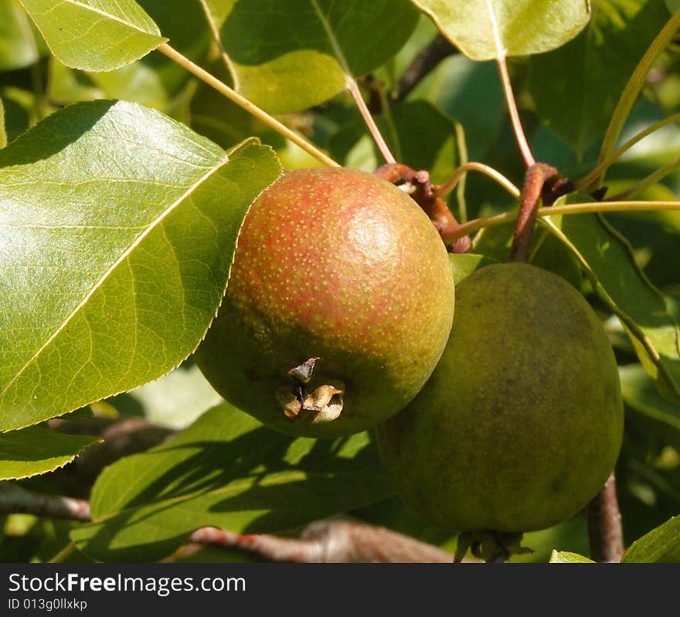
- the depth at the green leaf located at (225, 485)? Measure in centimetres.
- around 39.7 cm
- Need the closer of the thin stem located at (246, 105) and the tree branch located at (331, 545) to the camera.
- the thin stem
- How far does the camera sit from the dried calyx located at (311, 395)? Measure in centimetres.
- around 30.4 cm
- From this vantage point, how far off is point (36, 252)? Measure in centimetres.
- around 30.4 cm
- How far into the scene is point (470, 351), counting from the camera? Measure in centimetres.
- around 32.6 cm
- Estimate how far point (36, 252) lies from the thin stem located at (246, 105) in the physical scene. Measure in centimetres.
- around 6.6 cm
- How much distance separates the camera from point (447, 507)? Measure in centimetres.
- around 32.8 cm
